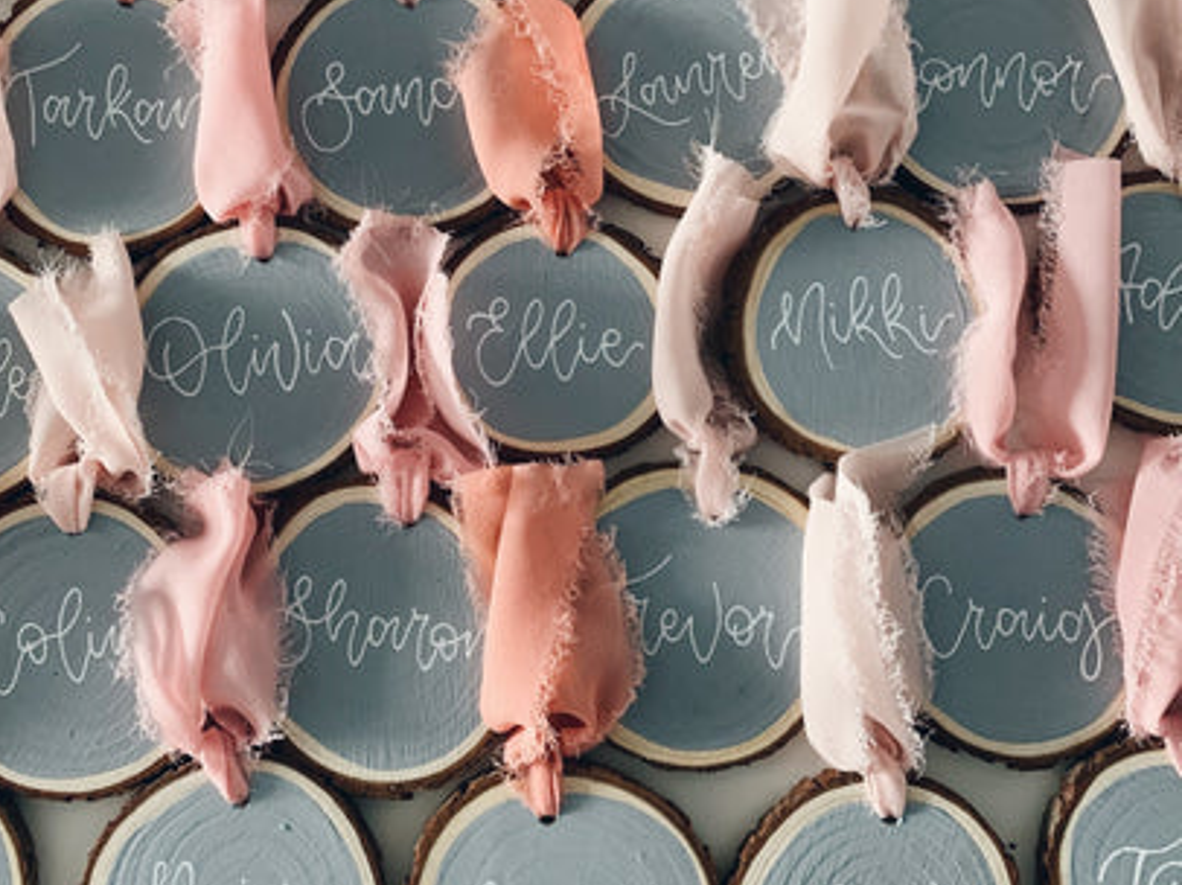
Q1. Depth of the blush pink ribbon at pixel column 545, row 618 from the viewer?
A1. 59.2 cm

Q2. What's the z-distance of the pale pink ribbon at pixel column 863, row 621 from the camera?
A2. 59.0 cm

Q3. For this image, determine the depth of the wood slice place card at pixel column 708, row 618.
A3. 60.6 cm

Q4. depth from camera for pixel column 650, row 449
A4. 61.8 cm

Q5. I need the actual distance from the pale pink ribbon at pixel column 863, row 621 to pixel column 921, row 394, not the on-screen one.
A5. 5.9 cm

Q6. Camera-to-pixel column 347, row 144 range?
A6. 62.6 cm

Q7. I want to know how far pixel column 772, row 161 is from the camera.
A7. 62.4 cm

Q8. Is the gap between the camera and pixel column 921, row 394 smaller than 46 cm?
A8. Nope

